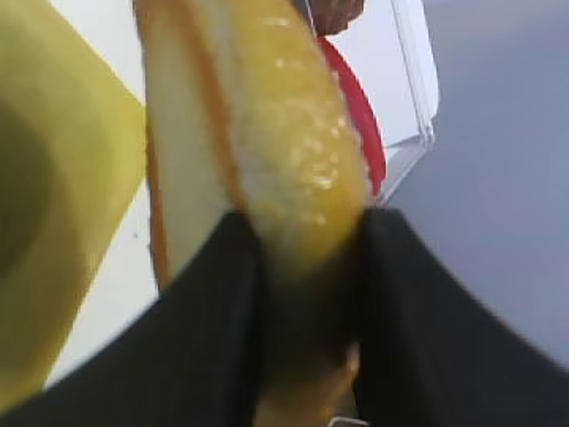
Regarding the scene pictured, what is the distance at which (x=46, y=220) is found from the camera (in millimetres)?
186

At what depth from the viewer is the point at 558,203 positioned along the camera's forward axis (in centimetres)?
177.5

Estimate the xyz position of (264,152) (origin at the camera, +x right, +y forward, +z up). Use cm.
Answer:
(-0.3, 10.4, 0.8)

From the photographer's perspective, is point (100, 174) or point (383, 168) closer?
point (100, 174)

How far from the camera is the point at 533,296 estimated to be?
1880 mm

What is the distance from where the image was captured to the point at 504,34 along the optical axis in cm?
167.7

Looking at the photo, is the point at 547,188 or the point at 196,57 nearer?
the point at 196,57

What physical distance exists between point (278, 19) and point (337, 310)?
43 millimetres

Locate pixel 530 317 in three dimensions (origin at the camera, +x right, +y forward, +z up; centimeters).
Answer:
(59.2, 190.3, -24.6)

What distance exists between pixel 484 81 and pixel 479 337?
68.50 inches

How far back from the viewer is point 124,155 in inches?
8.31

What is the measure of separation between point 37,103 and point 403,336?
13.0 centimetres

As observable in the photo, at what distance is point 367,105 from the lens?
36.0 centimetres

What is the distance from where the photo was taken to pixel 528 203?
180.3 cm

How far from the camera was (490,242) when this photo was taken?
1.877m

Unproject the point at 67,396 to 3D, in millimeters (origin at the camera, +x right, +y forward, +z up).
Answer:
(-19, 71, -16)

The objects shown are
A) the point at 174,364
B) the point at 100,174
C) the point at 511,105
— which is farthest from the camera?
the point at 511,105

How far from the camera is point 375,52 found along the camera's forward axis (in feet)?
1.404

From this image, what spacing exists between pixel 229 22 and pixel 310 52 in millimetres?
13

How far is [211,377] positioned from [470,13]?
1733 millimetres

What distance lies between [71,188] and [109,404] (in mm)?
132

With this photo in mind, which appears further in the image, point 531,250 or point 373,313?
point 531,250

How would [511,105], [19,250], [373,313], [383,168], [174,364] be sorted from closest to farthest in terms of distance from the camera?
[174,364] → [373,313] → [19,250] → [383,168] → [511,105]
